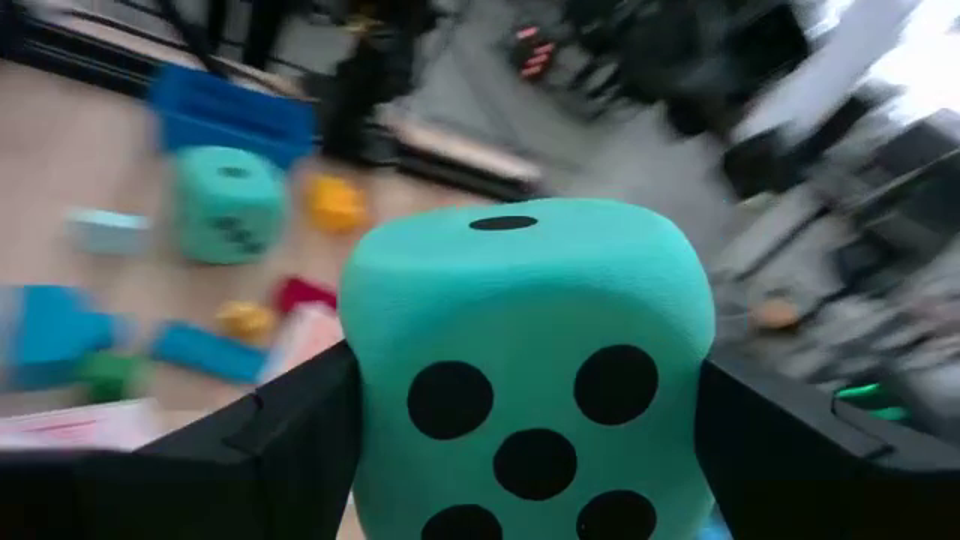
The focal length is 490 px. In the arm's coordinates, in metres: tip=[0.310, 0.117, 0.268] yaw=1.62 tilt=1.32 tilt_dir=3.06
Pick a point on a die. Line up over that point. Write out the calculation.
Die: at (524, 360)
Spot straight below the gripper: (528, 354)
Offset right in the picture ~ -0.010 m
Offset up in the picture ~ -0.017 m
Picture right, in the arm's axes = (cos(yaw), sin(yaw)) = (cos(1.62), sin(1.62)) = (-0.049, 0.999)
Picture up, in the arm's axes = (-sin(yaw), cos(yaw)) = (-0.999, -0.049)
Move = offset right * picture right + offset up * picture up = -0.010 * (-0.049, 0.999) + (-0.017) * (-0.999, -0.049) = (0.017, -0.009) m
Goal = tip + move = (0.310, 0.117) + (0.017, -0.009) = (0.327, 0.108) m
Distance to move = sqrt(0.017**2 + (-0.009)**2) = 0.019 m
Lined up before the move (within 0.02 m)? 0.019 < 0.02, so yes
